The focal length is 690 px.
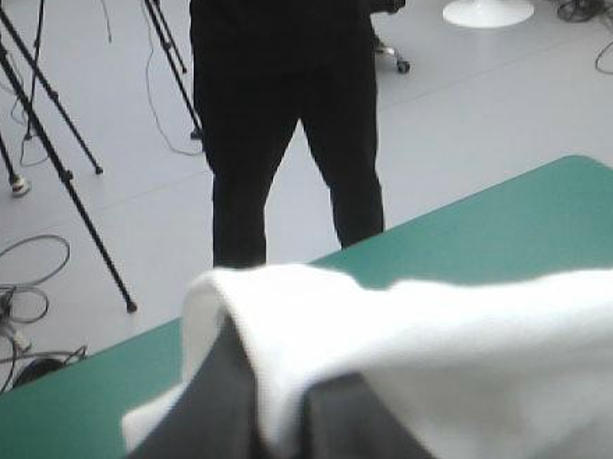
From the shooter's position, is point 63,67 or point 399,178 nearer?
point 399,178

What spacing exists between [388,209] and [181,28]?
6.968 ft

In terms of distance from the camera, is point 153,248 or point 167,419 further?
point 153,248

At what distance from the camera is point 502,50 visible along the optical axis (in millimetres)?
3480

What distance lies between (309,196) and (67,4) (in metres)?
3.15

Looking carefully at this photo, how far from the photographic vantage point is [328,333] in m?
0.10

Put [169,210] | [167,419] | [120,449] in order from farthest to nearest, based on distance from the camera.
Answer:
[169,210], [120,449], [167,419]

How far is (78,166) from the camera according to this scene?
2.92 m

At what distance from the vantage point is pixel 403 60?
11.057 ft

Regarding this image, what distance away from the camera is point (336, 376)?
0.310ft

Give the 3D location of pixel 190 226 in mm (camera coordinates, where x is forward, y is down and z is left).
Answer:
(2511, -13, 427)

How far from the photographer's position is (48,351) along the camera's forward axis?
2063mm

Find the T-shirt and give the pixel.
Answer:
[505, 367]

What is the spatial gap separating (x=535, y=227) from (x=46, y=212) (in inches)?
85.03

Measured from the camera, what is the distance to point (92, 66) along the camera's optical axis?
3815mm

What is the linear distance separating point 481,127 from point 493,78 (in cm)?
46.9

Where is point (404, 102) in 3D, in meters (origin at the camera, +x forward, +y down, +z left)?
(3.137, -0.584, -0.448)

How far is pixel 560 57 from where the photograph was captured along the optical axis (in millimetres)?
3345
